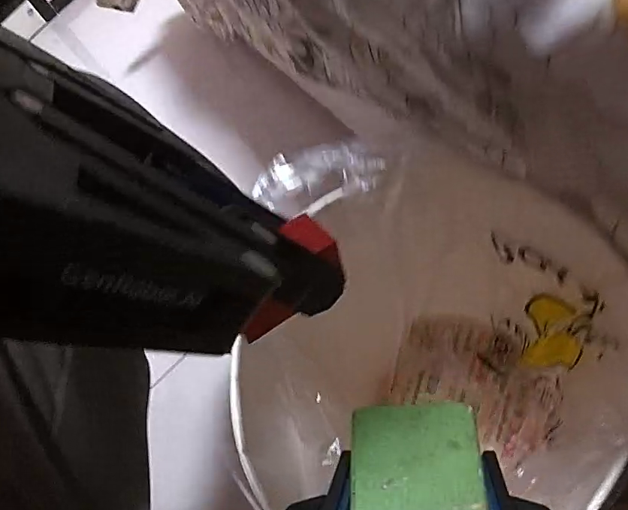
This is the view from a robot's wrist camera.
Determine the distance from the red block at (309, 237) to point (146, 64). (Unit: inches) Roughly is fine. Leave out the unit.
45
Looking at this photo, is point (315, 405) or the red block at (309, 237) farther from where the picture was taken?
point (315, 405)
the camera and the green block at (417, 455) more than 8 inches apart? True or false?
False.
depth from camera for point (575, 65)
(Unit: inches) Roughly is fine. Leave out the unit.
4
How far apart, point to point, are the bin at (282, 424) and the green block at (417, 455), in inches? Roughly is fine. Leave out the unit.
8
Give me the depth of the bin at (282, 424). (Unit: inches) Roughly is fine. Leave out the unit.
11
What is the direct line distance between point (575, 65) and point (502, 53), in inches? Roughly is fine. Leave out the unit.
1
